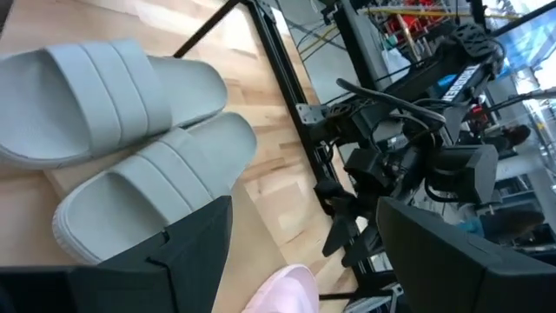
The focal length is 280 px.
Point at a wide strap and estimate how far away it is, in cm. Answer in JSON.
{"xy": [107, 69], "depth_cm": 23.9}
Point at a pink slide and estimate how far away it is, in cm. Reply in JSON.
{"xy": [287, 295], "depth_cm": 37.6}
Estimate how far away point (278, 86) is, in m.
0.69
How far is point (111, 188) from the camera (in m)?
0.23
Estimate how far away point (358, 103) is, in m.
0.60
